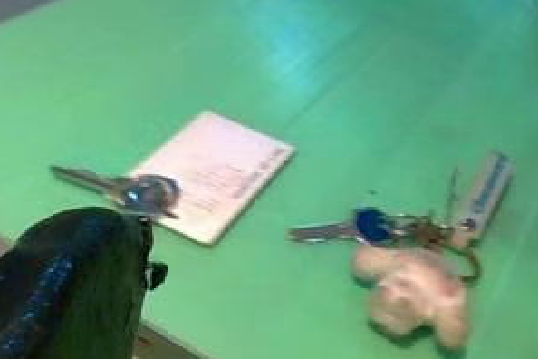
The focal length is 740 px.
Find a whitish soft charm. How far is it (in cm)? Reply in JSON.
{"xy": [417, 291], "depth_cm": 27.2}
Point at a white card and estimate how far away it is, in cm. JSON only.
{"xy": [223, 162], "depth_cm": 34.2}
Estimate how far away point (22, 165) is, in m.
0.315
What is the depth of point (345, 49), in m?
0.458
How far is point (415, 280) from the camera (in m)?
0.275
